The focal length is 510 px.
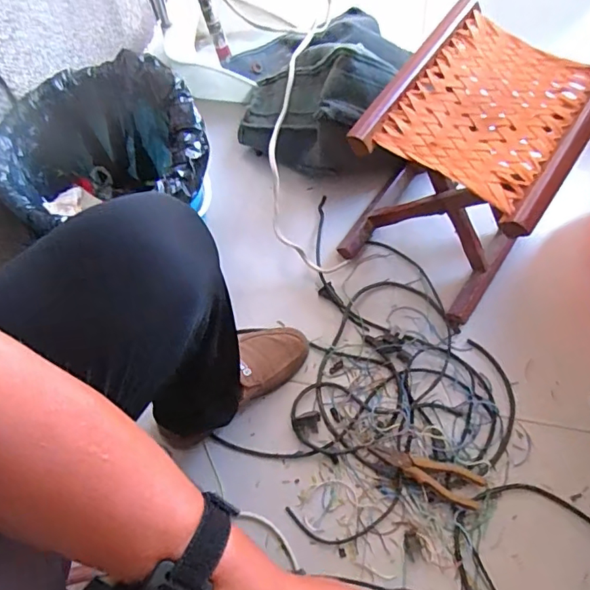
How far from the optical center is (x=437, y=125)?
65.2 cm

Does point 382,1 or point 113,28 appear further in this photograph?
point 382,1

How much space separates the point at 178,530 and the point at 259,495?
0.489m

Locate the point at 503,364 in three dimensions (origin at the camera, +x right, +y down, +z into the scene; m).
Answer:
(0.332, 0.111, 0.800)

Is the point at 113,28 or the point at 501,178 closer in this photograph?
the point at 501,178

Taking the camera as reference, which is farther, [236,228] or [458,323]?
[236,228]

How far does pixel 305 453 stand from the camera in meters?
0.759

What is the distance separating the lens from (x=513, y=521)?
0.699 metres

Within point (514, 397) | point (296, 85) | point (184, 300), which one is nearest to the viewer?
point (184, 300)

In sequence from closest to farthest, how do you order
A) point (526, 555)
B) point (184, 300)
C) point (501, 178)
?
point (184, 300)
point (501, 178)
point (526, 555)

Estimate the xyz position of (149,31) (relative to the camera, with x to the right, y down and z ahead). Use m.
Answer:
(-0.313, -0.567, 1.112)

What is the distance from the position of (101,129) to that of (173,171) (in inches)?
9.72

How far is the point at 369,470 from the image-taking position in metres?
0.746

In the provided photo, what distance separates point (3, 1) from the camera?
0.720 meters

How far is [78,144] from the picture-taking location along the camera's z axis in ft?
2.752

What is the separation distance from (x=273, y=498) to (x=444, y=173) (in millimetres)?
511

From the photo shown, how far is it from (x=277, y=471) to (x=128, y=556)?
50.0cm

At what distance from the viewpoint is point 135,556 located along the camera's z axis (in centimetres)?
27.2

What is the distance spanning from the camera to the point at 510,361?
80.1 cm

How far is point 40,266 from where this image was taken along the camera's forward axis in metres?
0.394

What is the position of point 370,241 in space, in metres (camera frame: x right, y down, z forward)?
(0.134, -0.096, 0.901)

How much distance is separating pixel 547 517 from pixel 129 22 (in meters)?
1.152

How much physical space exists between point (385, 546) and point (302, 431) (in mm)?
196
